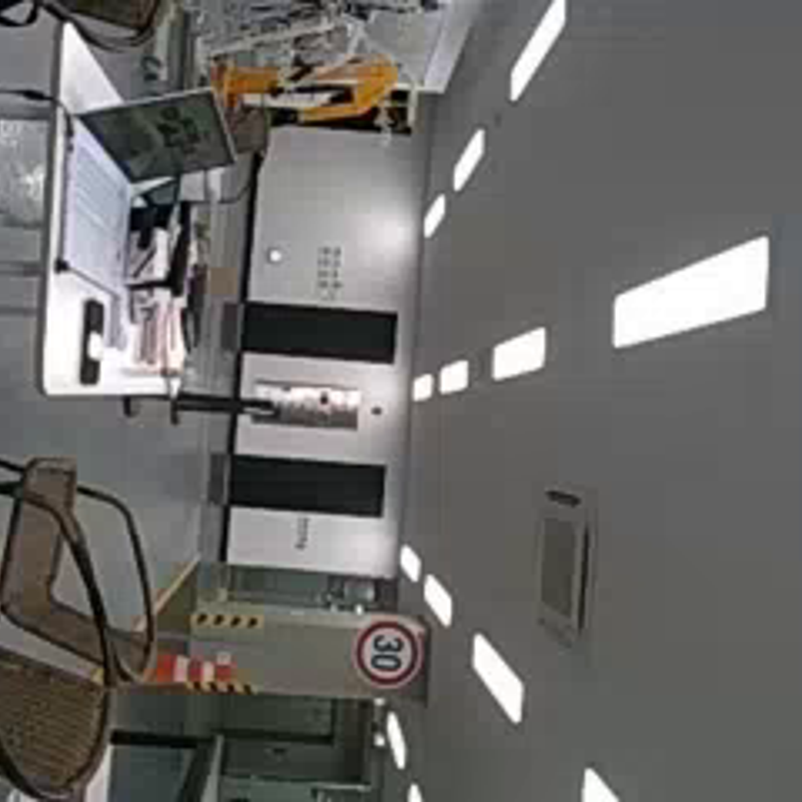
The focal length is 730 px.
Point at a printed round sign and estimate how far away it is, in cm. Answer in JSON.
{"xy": [385, 649], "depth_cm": 477.0}
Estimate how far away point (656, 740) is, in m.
3.061
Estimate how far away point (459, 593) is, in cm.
671.7
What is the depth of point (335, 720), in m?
9.687
